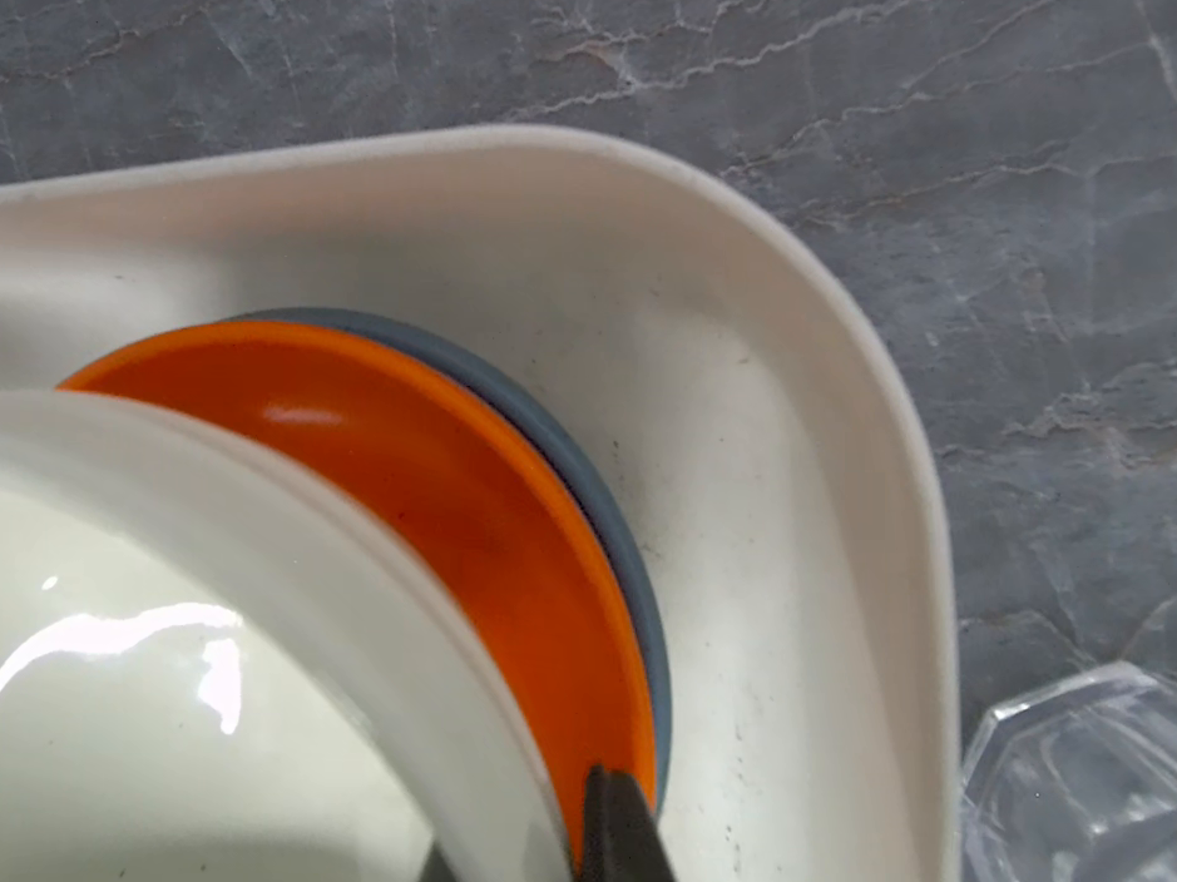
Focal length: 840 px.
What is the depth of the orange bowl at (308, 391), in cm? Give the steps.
Physical span ≈ 8.2 cm
Edge pixels: (199, 326), (653, 741)
Span in the image = sqrt((653 - 199)^2 + (741 - 326)^2) = 615 px
Depth = focal length * physical span / span in the image = 840 * 8.2 / 615 = 11.2 cm
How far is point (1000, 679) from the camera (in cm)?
16.4
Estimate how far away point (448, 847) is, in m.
0.066
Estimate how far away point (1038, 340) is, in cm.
16.2
